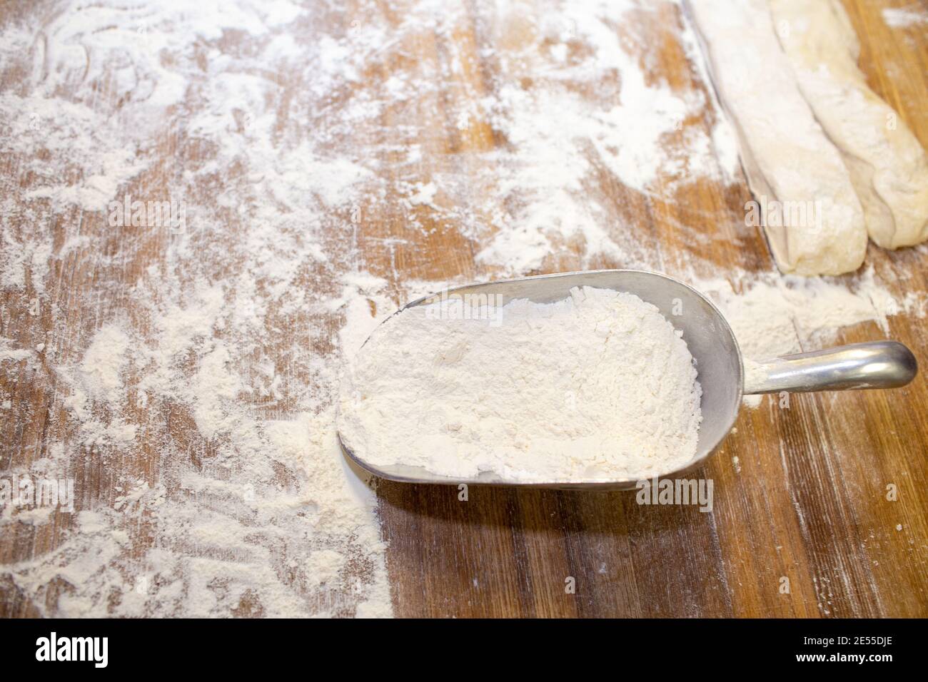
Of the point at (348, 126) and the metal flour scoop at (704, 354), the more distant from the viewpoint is the point at (348, 126).
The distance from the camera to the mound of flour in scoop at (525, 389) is 439 mm.
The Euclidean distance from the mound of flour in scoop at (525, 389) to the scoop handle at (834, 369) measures 156 mm.
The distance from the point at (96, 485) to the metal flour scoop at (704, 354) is 332 mm.
